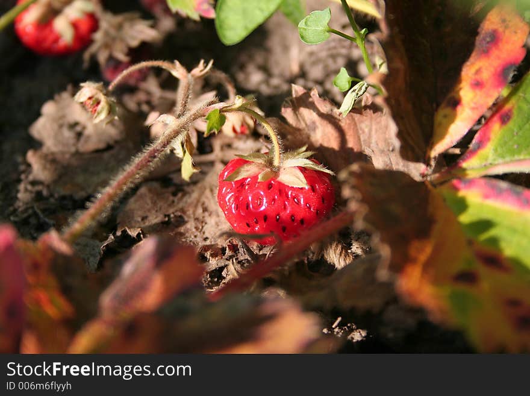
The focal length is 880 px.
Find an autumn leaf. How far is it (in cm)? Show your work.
Pixel: (344, 133)
Edge pixels: (281, 110), (423, 166)
Size in the image = sqrt((423 - 281)^2 + (166 - 110)^2) = 153 px
Physical size ≈ 3.9 cm
Distance from the camera = focal length * physical size / size in the image = 880 * 3.9 / 153 = 22.4 cm
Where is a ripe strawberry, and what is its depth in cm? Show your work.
Pixel: (275, 194)
Edge pixels: (217, 197), (333, 192)
Size in the image = sqrt((333 - 217)^2 + (197 - 192)^2) = 116 px
Physical size ≈ 2.8 cm
Distance from the camera = focal length * physical size / size in the image = 880 * 2.8 / 116 = 21.2 cm
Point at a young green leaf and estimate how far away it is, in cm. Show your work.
Pixel: (315, 27)
Edge pixels: (303, 41), (329, 8)
Size in the image = sqrt((329 - 303)^2 + (41 - 8)^2) = 42 px
Physical size ≈ 1.0 cm
Distance from the camera = focal length * physical size / size in the image = 880 * 1.0 / 42 = 21.0 cm
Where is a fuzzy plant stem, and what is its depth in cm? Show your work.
Pixel: (132, 173)
Edge pixels: (65, 240), (215, 99)
Size in the image = sqrt((215 - 65)^2 + (240 - 99)^2) = 206 px
Physical size ≈ 4.9 cm
Distance from the camera = focal length * physical size / size in the image = 880 * 4.9 / 206 = 20.9 cm
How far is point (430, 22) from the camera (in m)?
0.20
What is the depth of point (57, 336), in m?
0.17
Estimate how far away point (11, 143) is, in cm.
27.7
